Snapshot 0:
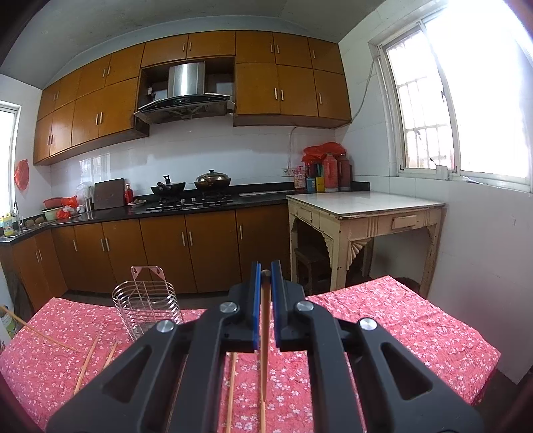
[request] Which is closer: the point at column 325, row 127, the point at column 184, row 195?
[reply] The point at column 184, row 195.
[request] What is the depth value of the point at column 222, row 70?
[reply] 1.68 meters.
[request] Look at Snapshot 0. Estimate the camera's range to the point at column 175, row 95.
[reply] 1.45 meters.
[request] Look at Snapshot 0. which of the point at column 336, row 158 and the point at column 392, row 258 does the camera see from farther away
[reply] The point at column 336, row 158.
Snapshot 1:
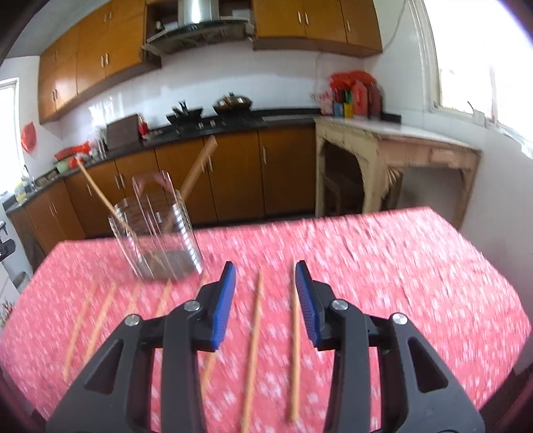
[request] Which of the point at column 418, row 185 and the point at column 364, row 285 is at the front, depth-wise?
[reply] The point at column 364, row 285.
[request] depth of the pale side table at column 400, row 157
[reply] 0.62 meters.
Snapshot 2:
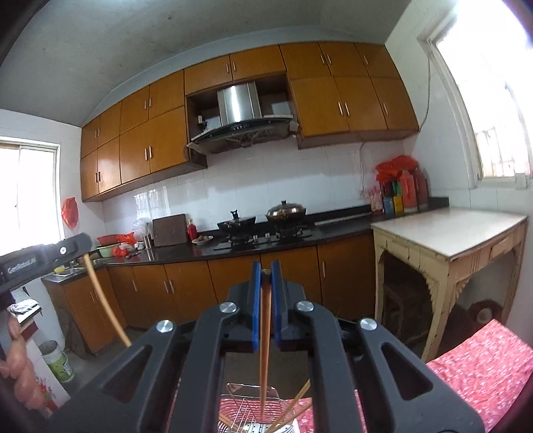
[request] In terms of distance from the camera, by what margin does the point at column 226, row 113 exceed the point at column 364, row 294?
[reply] 0.23 meters.
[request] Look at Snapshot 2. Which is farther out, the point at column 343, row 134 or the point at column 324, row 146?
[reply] The point at column 324, row 146.
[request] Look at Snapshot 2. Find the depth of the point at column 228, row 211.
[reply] 1.92 meters.
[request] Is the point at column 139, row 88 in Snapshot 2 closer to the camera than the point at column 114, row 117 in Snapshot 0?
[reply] Nope.
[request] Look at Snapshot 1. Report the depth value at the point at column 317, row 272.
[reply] 0.33 meters.
